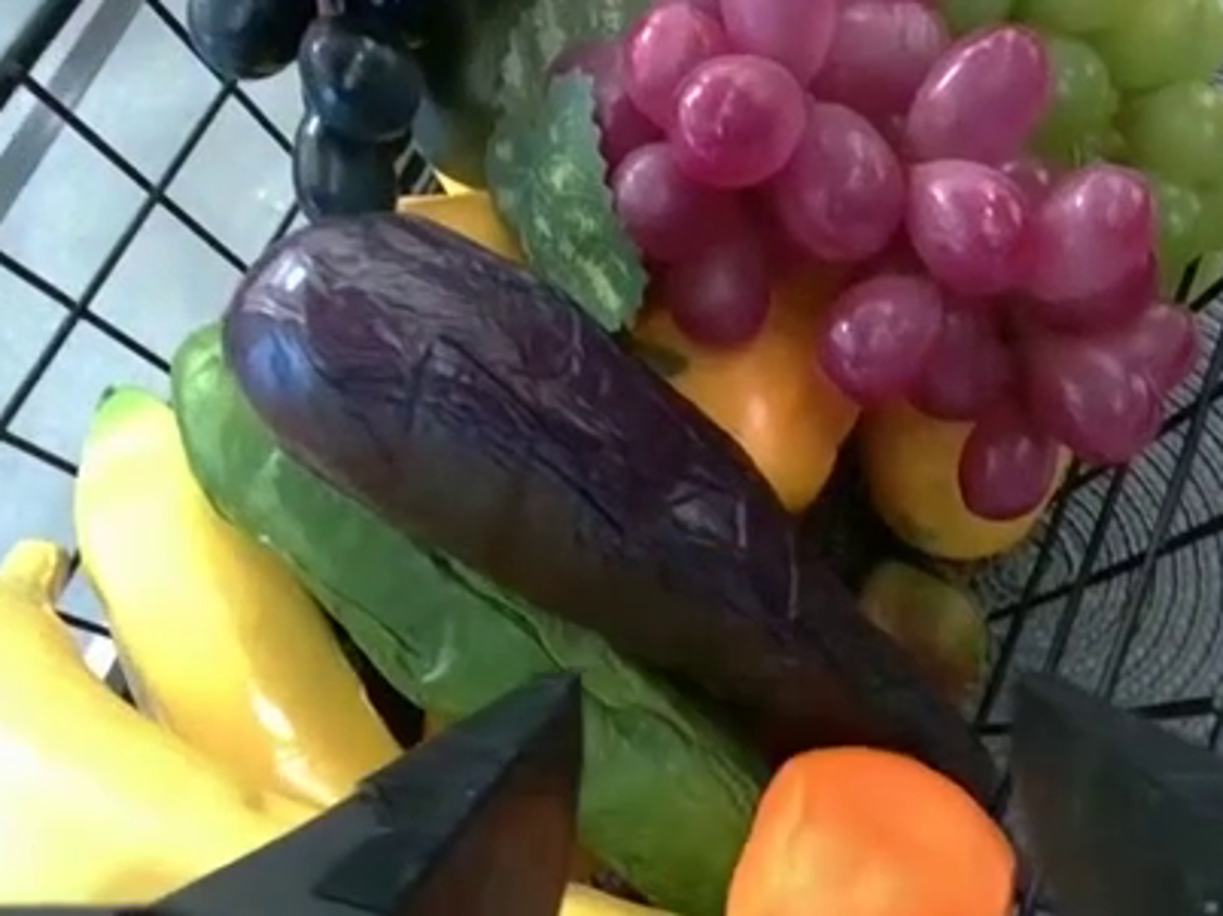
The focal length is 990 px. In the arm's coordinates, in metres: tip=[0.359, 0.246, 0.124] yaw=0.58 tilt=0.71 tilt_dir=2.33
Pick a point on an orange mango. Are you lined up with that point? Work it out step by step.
Orange mango: at (874, 899)
Going straight down, the gripper lands at: (836, 764)
Gap right in the image: about 0.005 m
Gap up in the image: about -0.019 m
Image right, in the arm's axes = (cos(yaw), sin(yaw)) = (cos(0.58), sin(0.58)) = (0.836, 0.548)
Image up, in the arm's axes = (-sin(yaw), cos(yaw)) = (-0.548, 0.836)
Move = gap right * image right + gap up * image up = 0.005 * (0.836, 0.548) + (-0.019) * (-0.548, 0.836) = (0.015, -0.013) m
New position = tip + move = (0.359, 0.246) + (0.015, -0.013) = (0.374, 0.233) m
Length of the move = sqrt(0.015^2 + (-0.013)^2) = 0.01985 m
Lined up (within 0.02 m)? 0.01985 < 0.02, so yes
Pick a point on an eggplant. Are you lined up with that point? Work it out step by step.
Eggplant: at (570, 491)
Going straight down, the gripper lands at: (836, 764)
Gap right in the image: about -0.034 m
Gap up in the image: about 0.034 m
Image right, in the arm's axes = (cos(yaw), sin(yaw)) = (cos(0.58), sin(0.58)) = (0.836, 0.548)
Image up, in the arm's axes = (-sin(yaw), cos(yaw)) = (-0.548, 0.836)
Move = gap right * image right + gap up * image up = -0.034 * (0.836, 0.548) + 0.034 * (-0.548, 0.836) = (-0.047, 0.010) m
New position = tip + move = (0.359, 0.246) + (-0.047, 0.010) = (0.312, 0.256) m
Length of the move = sqrt((-0.047)^2 + 0.010^2) = 0.048 m
Lined up (within 0.02 m)? 0.048 >= 0.02, so no
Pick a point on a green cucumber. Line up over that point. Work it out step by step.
Green cucumber: at (463, 613)
Going straight down, the gripper lands at: (836, 764)
Gap right in the image: about -0.058 m
Gap up in the image: about 0.025 m
Image right, in the arm's axes = (cos(yaw), sin(yaw)) = (cos(0.58), sin(0.58)) = (0.836, 0.548)
Image up, in the arm's axes = (-sin(yaw), cos(yaw)) = (-0.548, 0.836)
Move = gap right * image right + gap up * image up = -0.058 * (0.836, 0.548) + 0.025 * (-0.548, 0.836) = (-0.062, -0.011) m
New position = tip + move = (0.359, 0.246) + (-0.062, -0.011) = (0.297, 0.235) m
Length of the move = sqrt((-0.062)^2 + (-0.011)^2) = 0.063 m
Lined up before the move (within 0.02 m)? 0.063 >= 0.02, so no
